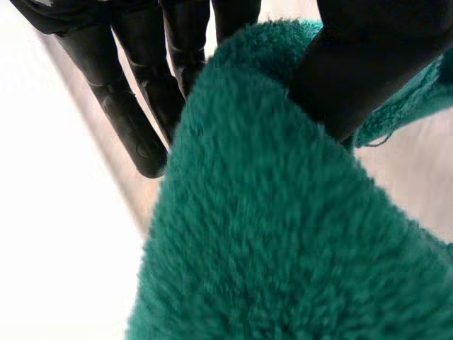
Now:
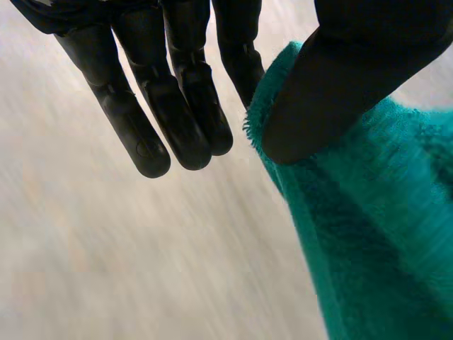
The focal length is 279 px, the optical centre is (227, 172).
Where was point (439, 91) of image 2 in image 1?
out of view
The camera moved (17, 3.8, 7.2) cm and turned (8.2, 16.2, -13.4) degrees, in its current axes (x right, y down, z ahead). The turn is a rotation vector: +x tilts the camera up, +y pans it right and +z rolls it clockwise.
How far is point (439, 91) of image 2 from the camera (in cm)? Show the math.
Same point in image 1: out of view, so can't triangulate
Depth ≈ 74.3 cm
